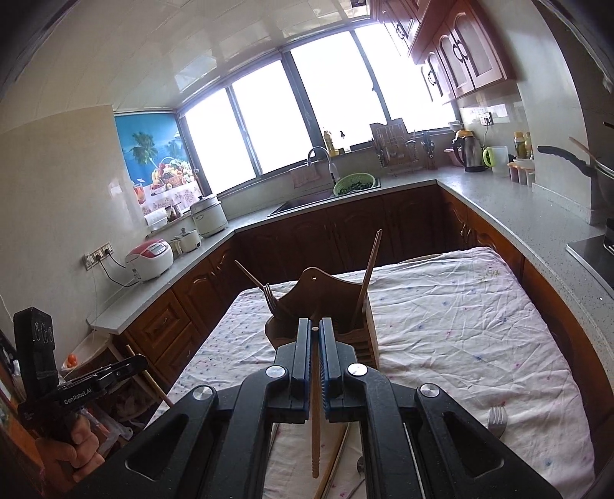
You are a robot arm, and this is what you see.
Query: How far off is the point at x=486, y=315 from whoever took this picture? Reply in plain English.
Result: 13.3 in, roughly.
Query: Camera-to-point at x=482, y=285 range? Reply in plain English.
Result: Roughly 16.0 in.
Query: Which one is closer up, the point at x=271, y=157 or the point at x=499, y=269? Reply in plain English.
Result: The point at x=499, y=269, I think.
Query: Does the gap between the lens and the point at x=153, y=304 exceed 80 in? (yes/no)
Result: No.
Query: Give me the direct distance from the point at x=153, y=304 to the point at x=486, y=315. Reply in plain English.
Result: Estimated: 49.2 in.
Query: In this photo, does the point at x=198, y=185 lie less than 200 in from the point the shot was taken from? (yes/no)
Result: Yes.
